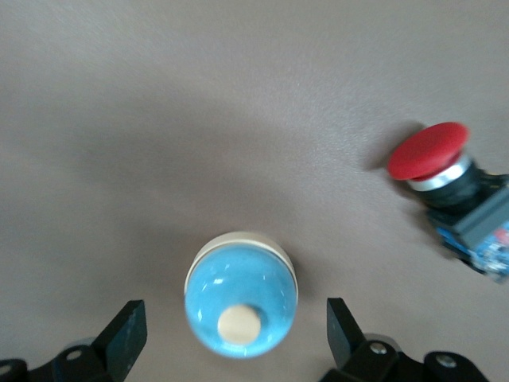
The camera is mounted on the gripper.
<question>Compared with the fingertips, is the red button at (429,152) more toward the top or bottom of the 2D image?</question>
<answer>top</answer>
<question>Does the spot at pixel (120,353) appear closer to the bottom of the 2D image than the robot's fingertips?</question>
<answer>yes</answer>
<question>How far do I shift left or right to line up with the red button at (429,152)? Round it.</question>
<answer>0.09 metres to the right</answer>
